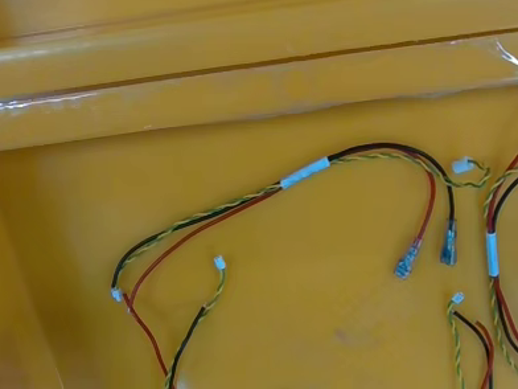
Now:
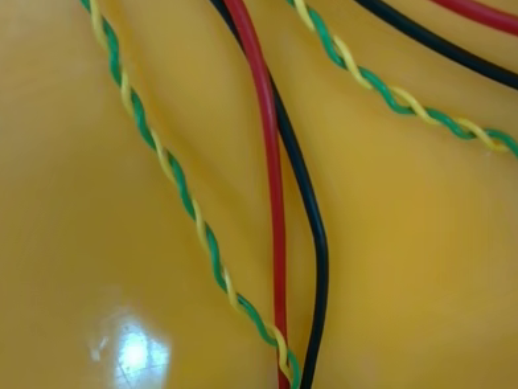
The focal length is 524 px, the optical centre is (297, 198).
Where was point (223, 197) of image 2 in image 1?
[468, 386]
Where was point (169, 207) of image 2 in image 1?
[453, 386]
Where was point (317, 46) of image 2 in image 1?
[504, 357]
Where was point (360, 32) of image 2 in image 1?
[514, 355]
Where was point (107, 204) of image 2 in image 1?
[437, 383]
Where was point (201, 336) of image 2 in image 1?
out of view
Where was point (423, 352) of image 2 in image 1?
out of view
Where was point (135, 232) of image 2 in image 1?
out of view
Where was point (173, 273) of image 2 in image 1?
out of view
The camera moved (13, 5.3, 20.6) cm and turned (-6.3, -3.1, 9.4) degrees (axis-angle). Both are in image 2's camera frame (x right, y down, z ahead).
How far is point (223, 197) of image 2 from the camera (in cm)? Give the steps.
In image 1: (468, 386)
Lens distortion: small
With the camera's turn undone = (468, 386) rotated by (6.3, 3.1, -9.4) degrees = (518, 295)
Disparity in x = 518 − 223 = 295 px
Pixels from centre = 518 − 297 = 221 px
Depth = (focal length × move right − pixels from centre × move ahead) / disparity = (524 × 13 − 221 × 20.6) / 295 = (6812 − 4552.6) / 295 = 2259.4 / 295 = 7.7 cm
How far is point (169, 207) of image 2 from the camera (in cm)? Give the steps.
In image 1: (453, 386)
Lens distortion: small
With the camera's turn undone = (453, 386) rotated by (6.3, 3.1, -9.4) degrees = (503, 297)
Disparity in x = 503 − 169 = 334 px
Pixels from centre = 503 − 297 = 206 px
Depth = (focal length × move right − pixels from centre × move ahead) / disparity = (524 × 13 − 206 × 20.6) / 334 = (6812 − 4243.6) / 334 = 2568.4 / 334 = 7.7 cm
